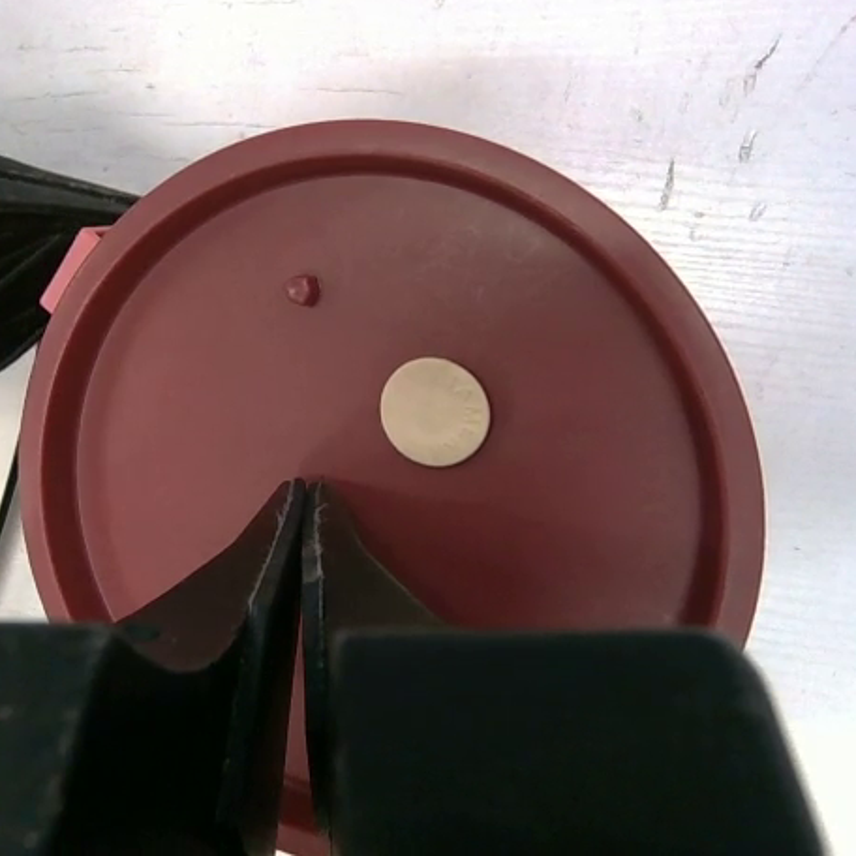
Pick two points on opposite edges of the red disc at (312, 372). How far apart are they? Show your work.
Real span ≈ 13.4 cm
Endpoints: (37, 364), (737, 386)
Span in the image = sqrt((737 - 37)^2 + (386 - 364)^2) = 700 px
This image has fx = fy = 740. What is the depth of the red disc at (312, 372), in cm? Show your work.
Distance from the camera = focal length * real span / span in the image = 740 * 13.4 / 700 = 14.2 cm
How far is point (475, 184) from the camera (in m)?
0.13
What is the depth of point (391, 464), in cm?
14.2
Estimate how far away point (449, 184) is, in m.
0.13
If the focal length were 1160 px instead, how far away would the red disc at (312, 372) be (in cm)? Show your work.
Distance from the camera = focal length * real span / span in the image = 1160 * 13.4 / 700 = 22.2 cm
